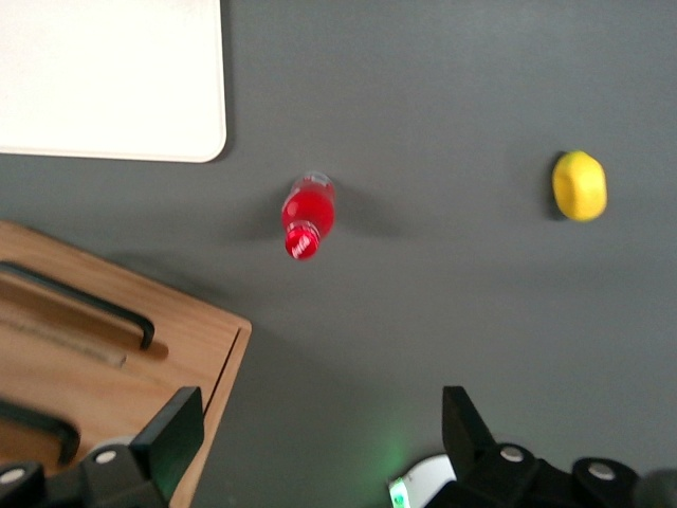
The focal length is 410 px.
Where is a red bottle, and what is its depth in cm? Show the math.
Position in the image: (309, 205)
Endpoints: (281, 215), (333, 217)
Size in pixels = √((333 - 281)² + (217 - 215)²) = 52 px
True size ≈ 5.0 cm
Depth = focal length · true size / size in pixels = 410 · 5.0 / 52 = 39.4 cm
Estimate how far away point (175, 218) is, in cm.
50.2
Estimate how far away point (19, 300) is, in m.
0.39
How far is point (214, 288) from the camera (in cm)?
54.1
